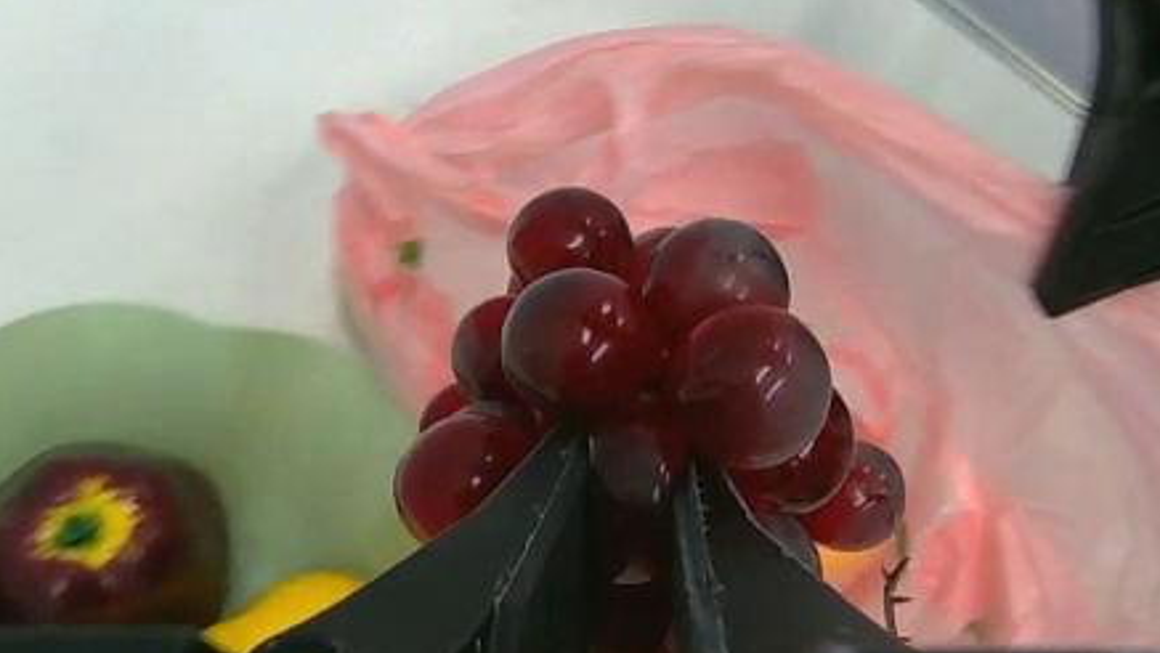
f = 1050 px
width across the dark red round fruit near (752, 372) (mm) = 20
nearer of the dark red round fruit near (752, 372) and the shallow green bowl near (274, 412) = dark red round fruit
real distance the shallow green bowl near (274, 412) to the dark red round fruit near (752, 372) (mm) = 251
